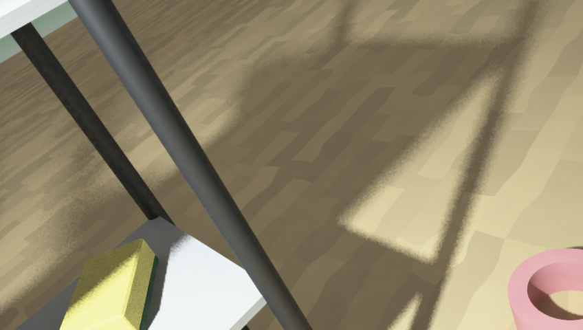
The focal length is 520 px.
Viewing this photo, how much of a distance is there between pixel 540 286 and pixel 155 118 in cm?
48.2

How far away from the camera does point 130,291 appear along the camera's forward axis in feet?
1.387

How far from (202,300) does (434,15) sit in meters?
1.154

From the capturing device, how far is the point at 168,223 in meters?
0.541

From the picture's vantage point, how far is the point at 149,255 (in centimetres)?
47.9

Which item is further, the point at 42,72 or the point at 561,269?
the point at 561,269

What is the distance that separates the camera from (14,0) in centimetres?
32.9

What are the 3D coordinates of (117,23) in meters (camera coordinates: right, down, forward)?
(-0.095, -0.077, 0.284)

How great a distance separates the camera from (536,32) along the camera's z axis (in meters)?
1.077

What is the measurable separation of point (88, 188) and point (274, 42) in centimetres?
75.5

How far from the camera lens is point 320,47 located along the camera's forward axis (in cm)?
151.3

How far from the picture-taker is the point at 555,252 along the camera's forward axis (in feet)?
1.900

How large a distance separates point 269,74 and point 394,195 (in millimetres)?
767

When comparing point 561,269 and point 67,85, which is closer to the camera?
point 67,85

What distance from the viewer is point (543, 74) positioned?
3.108 ft

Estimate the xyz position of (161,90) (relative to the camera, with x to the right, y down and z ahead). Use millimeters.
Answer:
(-77, -44, 308)

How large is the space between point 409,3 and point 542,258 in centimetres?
108.4

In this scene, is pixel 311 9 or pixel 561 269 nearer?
pixel 561 269

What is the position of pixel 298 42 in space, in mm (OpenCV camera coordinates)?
(20, -382, 1621)

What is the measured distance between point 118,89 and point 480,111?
1514mm

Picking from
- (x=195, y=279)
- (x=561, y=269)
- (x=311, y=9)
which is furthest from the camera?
(x=311, y=9)

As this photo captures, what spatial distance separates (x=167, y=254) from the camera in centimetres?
49.7

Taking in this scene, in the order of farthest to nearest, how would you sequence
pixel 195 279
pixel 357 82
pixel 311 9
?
1. pixel 311 9
2. pixel 357 82
3. pixel 195 279
